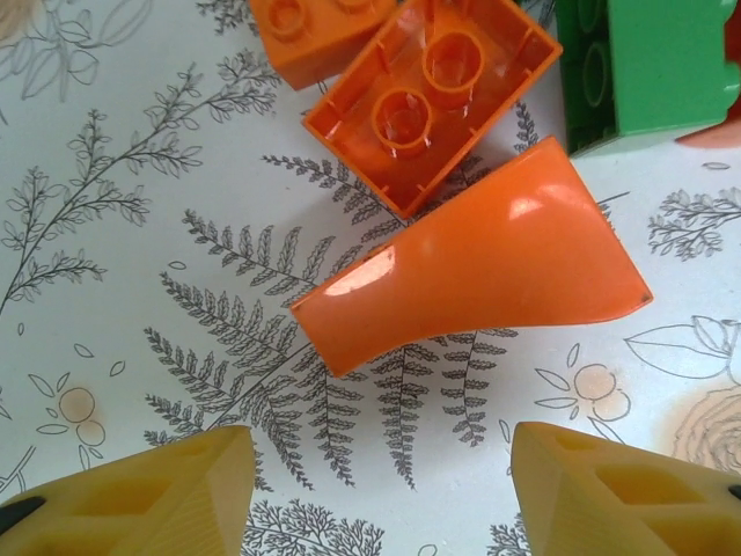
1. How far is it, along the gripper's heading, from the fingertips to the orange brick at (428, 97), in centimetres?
4.5 centimetres
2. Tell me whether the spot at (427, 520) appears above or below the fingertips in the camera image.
below
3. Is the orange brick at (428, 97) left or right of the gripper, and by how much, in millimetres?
11 millimetres right
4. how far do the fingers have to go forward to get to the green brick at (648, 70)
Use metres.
0.022 metres
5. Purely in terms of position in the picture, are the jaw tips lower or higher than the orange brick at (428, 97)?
lower
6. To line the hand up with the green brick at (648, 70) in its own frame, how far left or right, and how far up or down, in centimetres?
4.9 centimetres right, 7.0 centimetres up
